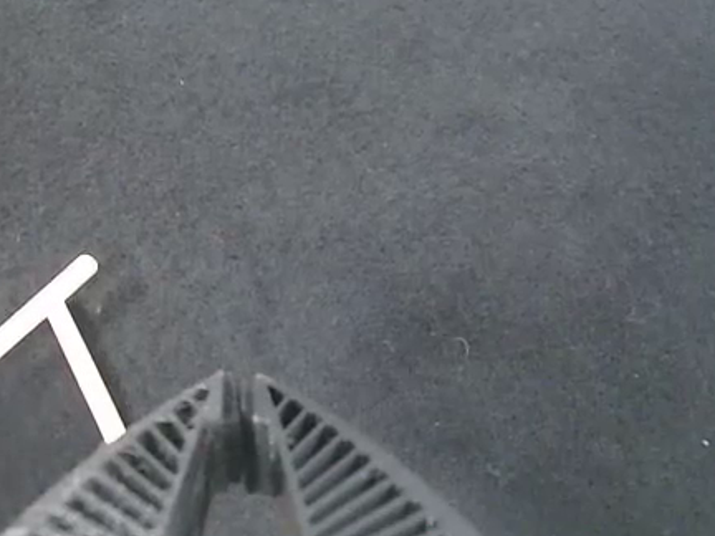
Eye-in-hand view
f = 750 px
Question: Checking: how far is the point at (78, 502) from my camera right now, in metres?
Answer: 0.094 m

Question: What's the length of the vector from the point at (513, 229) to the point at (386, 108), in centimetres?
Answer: 5.0 cm

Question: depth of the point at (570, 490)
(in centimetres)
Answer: 17.7 cm

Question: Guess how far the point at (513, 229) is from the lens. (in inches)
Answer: 7.9 in

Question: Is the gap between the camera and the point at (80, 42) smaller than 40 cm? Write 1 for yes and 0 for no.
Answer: 1

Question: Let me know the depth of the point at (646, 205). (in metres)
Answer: 0.200 m

